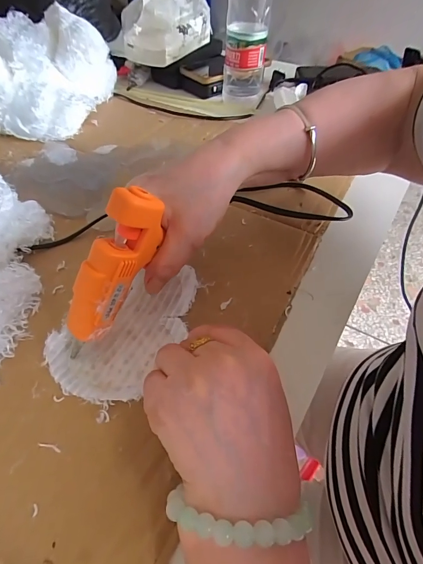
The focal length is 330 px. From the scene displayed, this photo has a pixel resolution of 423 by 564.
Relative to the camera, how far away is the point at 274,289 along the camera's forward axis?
0.307 metres

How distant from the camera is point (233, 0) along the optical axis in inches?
19.26

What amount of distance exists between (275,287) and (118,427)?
0.177 meters

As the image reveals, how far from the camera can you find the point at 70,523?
18.4 centimetres

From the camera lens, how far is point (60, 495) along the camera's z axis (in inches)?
7.56

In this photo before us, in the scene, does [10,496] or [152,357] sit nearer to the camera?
[10,496]

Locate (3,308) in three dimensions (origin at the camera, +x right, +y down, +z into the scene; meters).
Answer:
(-0.166, 0.021, 0.254)

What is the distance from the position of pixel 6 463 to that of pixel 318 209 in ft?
1.217

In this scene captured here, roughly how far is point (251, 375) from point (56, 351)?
158 mm

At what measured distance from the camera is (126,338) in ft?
0.860

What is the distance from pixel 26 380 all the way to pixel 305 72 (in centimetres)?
70.2

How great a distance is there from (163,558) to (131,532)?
0.022 metres

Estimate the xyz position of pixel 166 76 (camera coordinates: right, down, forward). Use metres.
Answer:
(-0.087, -0.391, 0.619)

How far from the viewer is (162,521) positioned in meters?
0.190

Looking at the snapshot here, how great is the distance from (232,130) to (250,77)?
387 mm

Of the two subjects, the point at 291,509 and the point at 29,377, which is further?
the point at 29,377

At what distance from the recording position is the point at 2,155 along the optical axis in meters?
0.444

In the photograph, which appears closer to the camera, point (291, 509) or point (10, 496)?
point (291, 509)

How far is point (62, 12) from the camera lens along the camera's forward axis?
1.709 feet

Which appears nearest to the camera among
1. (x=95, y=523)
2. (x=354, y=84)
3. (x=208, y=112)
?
(x=95, y=523)

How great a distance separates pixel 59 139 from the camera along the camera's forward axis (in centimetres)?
46.8

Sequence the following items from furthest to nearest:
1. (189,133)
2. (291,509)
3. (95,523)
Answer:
1. (189,133)
2. (95,523)
3. (291,509)

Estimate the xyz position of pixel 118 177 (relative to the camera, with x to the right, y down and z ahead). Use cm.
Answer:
(-11.7, -13.2, 40.6)
